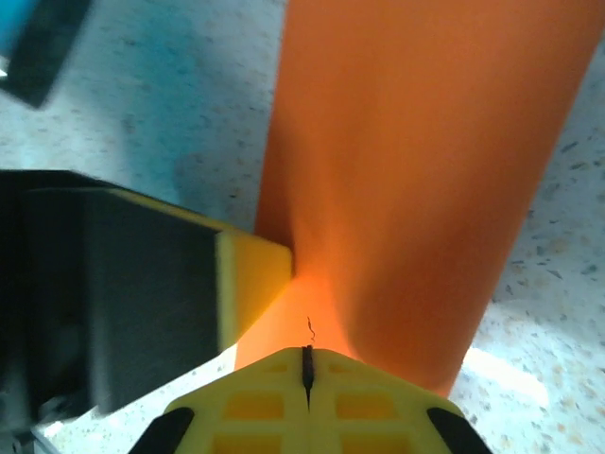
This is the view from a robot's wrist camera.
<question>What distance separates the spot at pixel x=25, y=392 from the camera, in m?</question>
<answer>About 0.091m.</answer>
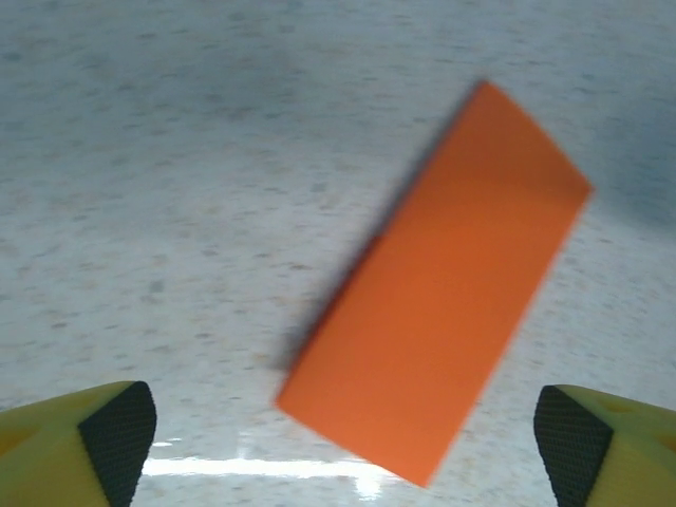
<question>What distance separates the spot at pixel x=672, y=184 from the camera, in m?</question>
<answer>About 0.255m.</answer>
